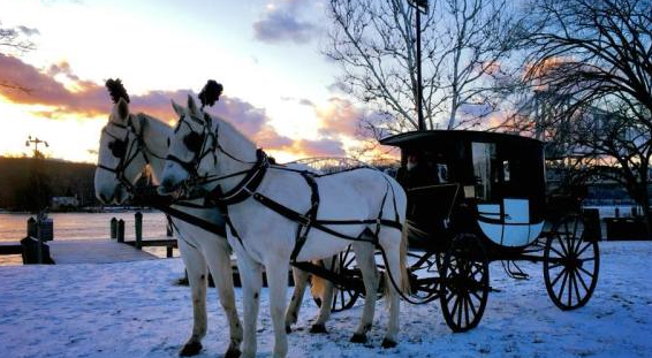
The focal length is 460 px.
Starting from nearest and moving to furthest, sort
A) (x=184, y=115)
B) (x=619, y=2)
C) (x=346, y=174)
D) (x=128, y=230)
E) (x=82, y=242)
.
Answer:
(x=184, y=115) < (x=346, y=174) < (x=619, y=2) < (x=82, y=242) < (x=128, y=230)

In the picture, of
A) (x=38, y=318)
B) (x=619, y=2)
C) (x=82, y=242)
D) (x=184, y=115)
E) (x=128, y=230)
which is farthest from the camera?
(x=128, y=230)

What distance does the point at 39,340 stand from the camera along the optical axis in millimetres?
5490

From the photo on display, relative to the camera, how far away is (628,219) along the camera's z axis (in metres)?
23.4

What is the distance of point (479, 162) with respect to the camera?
6.23m

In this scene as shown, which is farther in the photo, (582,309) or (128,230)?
(128,230)

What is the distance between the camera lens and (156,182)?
16.9ft

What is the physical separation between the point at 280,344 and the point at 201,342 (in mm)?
1338

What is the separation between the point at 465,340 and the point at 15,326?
227 inches

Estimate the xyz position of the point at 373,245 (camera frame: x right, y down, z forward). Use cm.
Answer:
(57, 80, 553)

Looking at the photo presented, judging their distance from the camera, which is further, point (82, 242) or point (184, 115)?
point (82, 242)

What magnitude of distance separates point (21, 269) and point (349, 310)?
894 cm

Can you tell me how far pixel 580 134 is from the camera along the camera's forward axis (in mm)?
16815

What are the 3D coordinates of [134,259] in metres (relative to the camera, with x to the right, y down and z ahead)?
(-6.77, 2.85, 16.39)

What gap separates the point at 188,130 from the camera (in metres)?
3.95

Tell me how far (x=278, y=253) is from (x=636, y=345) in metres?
3.96

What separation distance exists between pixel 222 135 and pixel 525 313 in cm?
490

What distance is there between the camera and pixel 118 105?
4.67m

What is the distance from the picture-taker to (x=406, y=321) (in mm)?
6157

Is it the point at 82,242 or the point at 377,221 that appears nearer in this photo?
the point at 377,221

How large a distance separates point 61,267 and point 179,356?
29.3ft

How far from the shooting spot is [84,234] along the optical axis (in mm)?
35963

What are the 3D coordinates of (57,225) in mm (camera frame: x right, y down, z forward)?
(-30827, 5290, 53327)
